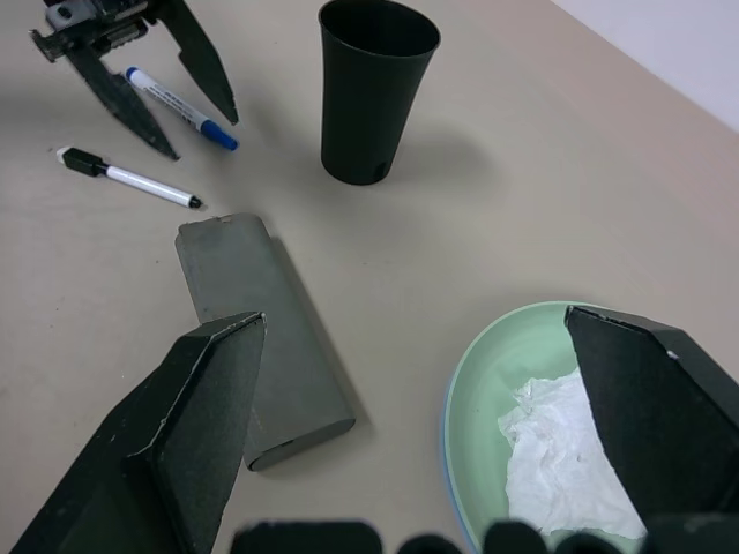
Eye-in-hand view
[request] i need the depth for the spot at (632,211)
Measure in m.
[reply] around 0.414 m
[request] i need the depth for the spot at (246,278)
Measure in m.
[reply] around 0.277 m
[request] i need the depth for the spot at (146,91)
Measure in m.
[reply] around 0.401 m
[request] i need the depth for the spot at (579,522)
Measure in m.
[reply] around 0.232 m
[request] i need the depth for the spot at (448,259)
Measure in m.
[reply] around 0.342 m
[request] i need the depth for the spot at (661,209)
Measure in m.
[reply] around 0.424 m
